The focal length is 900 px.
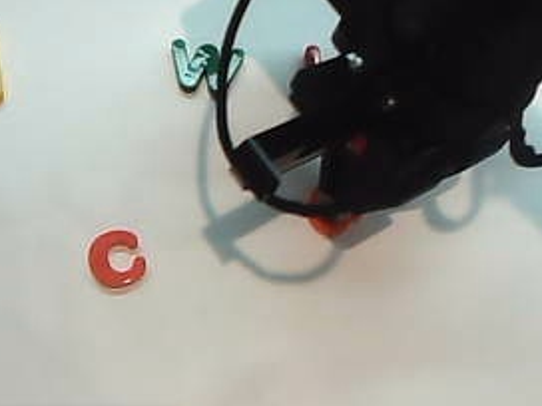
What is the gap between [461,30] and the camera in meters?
0.270

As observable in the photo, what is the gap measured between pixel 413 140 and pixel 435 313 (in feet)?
0.365

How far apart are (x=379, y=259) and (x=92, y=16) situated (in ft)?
0.570

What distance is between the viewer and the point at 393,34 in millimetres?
290

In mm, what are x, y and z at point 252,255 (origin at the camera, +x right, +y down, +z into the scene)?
(-8, 23, 394)

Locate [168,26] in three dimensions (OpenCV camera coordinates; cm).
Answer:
(-4.8, -8.3, 42.8)

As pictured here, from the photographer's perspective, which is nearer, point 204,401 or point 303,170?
point 204,401

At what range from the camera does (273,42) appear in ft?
1.411

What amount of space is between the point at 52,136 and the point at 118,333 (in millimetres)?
93

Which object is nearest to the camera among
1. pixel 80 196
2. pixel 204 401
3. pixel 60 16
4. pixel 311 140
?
pixel 311 140

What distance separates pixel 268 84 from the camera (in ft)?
1.386

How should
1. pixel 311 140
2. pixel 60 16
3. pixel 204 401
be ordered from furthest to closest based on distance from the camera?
1. pixel 60 16
2. pixel 204 401
3. pixel 311 140

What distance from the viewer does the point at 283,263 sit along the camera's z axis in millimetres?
394

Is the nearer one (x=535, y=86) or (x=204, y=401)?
(x=535, y=86)

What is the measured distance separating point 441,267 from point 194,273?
10.9cm

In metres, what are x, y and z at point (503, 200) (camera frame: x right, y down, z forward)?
(0.108, -0.001, 0.413)

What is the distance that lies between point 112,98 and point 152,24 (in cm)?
4.2

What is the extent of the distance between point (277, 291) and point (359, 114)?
113 mm

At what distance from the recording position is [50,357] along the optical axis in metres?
0.373

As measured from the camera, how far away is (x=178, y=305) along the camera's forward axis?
384 mm

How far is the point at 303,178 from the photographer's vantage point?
1.300 ft

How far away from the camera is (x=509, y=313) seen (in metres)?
0.395
